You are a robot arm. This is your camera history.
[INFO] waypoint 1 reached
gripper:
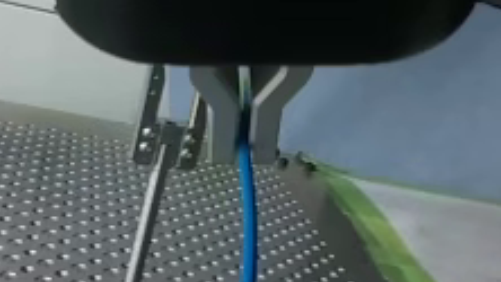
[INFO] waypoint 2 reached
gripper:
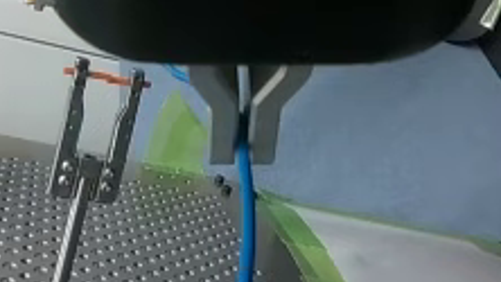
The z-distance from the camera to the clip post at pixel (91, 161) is 30.2 cm.
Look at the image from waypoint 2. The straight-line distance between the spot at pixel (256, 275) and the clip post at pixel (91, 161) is 26.9 cm.
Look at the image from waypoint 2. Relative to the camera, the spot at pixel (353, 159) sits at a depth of 101.5 cm.
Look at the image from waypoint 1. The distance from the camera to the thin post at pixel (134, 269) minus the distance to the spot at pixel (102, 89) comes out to -80.3 cm.
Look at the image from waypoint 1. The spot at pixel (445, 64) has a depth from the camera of 112.5 cm.
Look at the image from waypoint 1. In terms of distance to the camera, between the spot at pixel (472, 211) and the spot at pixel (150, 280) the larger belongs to the spot at pixel (472, 211).
